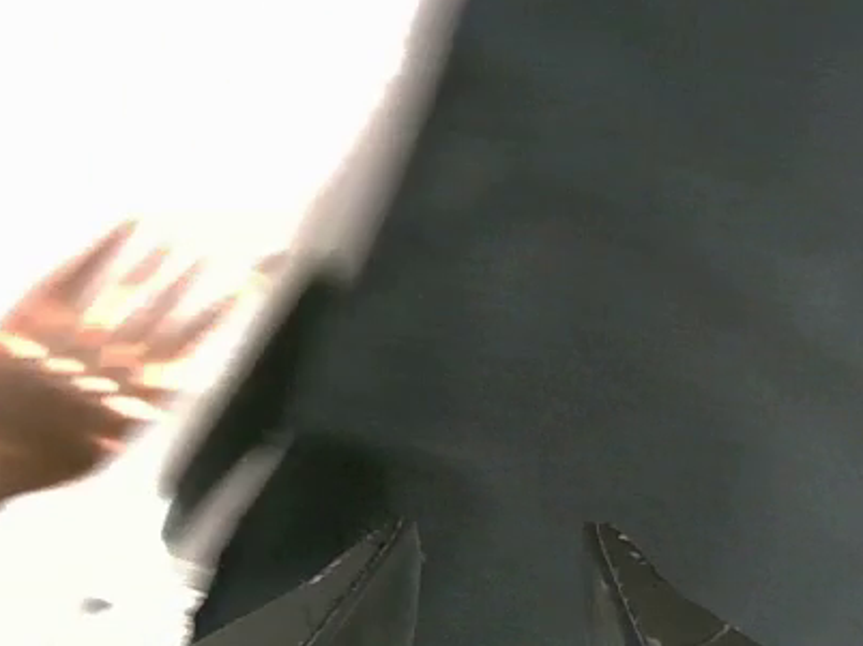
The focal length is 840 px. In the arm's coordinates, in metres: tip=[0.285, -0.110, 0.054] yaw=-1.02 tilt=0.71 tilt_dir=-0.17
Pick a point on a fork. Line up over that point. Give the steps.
Fork: at (78, 363)
Spot straight below the gripper: (438, 466)
Offset right in the picture ≈ -0.062 m
Offset up in the picture ≈ 0.029 m
Picture right, in the arm's axes = (cos(yaw), sin(yaw)) = (cos(-1.02), sin(-1.02)) = (0.523, -0.852)
Picture up, in the arm's axes = (-sin(yaw), cos(yaw)) = (0.852, 0.523)
Move = offset right × picture right + offset up × picture up = -0.062 × (0.523, -0.852) + 0.029 × (0.852, 0.523) = (-0.008, 0.068) m
Goal = tip + move = (0.285, -0.110) + (-0.008, 0.068) = (0.277, -0.042) m
Length of the move = √((-0.008)² + 0.068²) = 0.068 m
Lined up before the move (within 0.02 m)? 0.068 ≥ 0.02, so no
